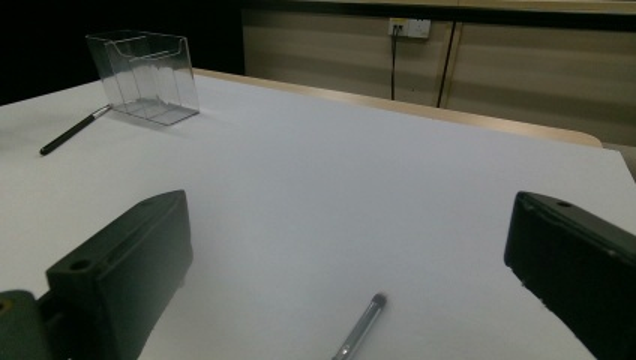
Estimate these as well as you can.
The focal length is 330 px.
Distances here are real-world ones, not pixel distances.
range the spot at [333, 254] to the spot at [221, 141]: 21.9 centimetres
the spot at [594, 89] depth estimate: 124.0 centimetres
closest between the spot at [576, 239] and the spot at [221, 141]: the spot at [576, 239]
